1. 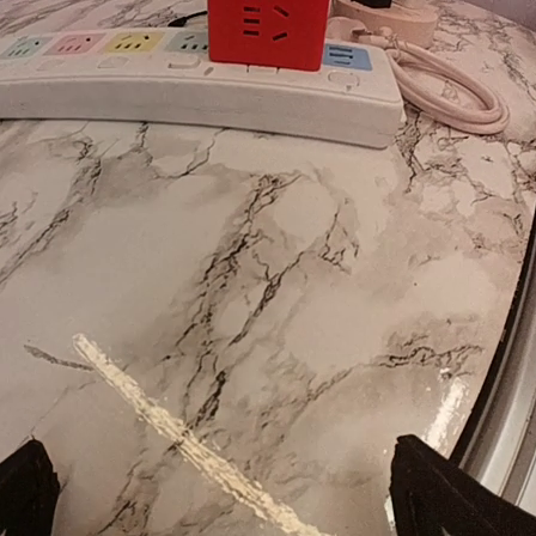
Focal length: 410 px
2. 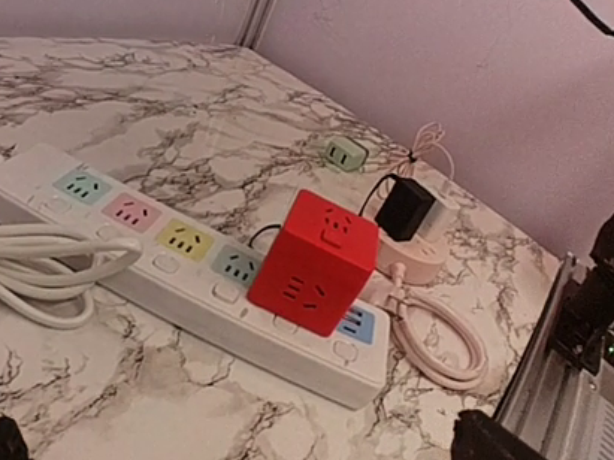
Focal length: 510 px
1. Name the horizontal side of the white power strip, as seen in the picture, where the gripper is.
right
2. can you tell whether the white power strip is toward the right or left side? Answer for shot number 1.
left
